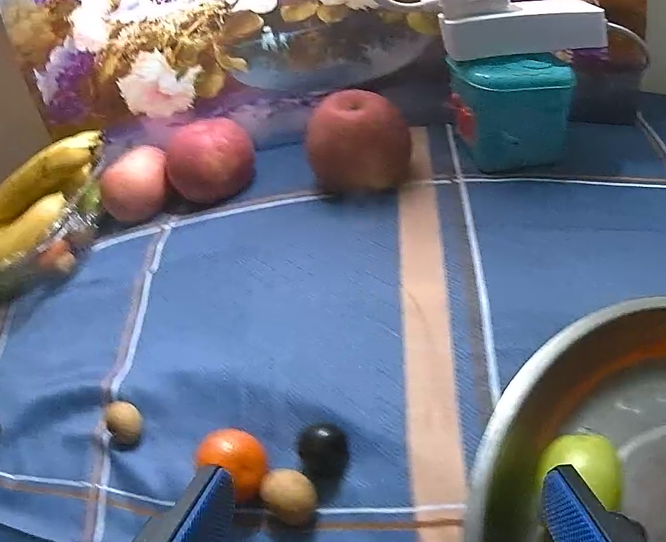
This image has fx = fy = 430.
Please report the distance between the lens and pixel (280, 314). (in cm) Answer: 26.3 cm
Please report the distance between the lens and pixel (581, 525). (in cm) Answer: 7.2 cm
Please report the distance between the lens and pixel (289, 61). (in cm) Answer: 34.5 cm
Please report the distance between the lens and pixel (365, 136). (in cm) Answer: 28.3 cm
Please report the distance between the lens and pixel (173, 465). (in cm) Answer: 21.8 cm
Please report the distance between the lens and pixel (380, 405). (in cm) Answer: 21.0 cm
